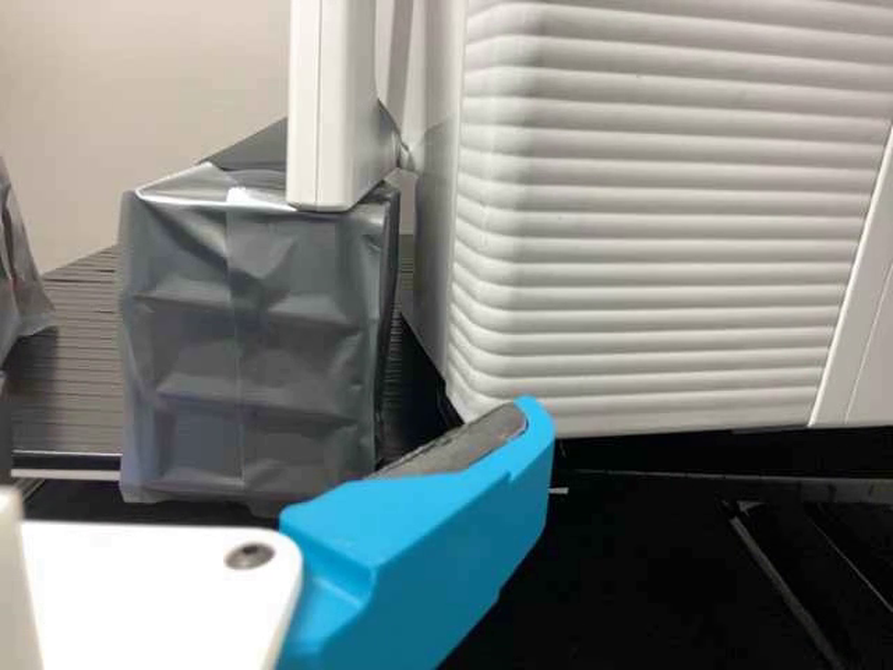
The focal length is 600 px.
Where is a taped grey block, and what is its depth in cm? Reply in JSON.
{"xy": [253, 351], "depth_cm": 21.4}
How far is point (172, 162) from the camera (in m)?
0.74
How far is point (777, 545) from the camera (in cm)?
45.4
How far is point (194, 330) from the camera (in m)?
0.21
